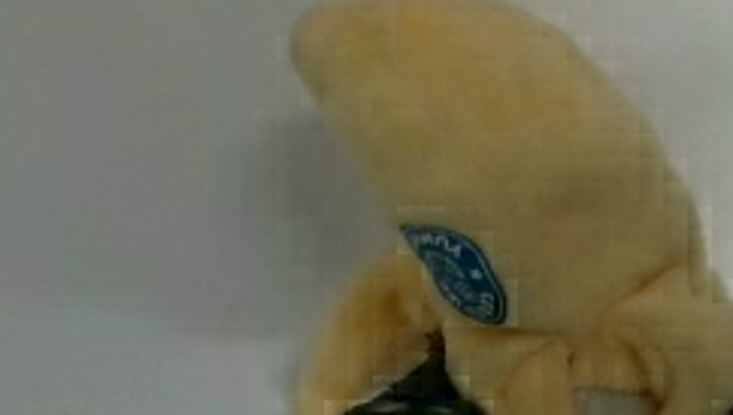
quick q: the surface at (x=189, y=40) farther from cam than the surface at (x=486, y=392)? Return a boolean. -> True
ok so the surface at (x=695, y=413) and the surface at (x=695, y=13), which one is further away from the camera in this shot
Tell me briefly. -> The surface at (x=695, y=13) is the more distant one.
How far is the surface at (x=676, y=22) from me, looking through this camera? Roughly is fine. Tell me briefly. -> It's 18 cm away.
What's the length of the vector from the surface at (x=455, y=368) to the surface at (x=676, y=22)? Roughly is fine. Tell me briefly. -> The distance is about 8 cm.
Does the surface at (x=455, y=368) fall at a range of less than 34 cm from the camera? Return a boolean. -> True
